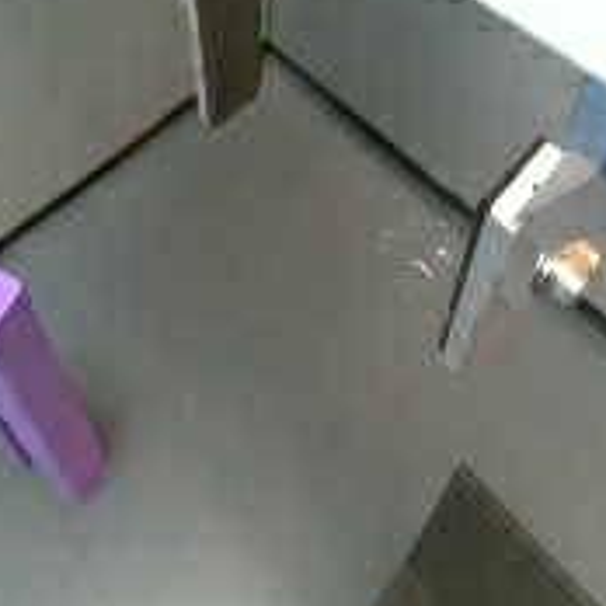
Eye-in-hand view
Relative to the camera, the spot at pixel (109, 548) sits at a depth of 23.6 cm.
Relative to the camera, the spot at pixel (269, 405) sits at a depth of 26.9 cm.
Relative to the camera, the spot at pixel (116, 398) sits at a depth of 27.0 cm.
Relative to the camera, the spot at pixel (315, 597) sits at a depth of 22.8 cm.
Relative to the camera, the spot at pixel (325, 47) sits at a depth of 37.1 cm.
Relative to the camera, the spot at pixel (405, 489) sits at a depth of 25.0 cm.
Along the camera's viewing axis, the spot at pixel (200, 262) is 31.1 cm out.
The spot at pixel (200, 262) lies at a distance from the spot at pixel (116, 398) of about 7.5 cm.
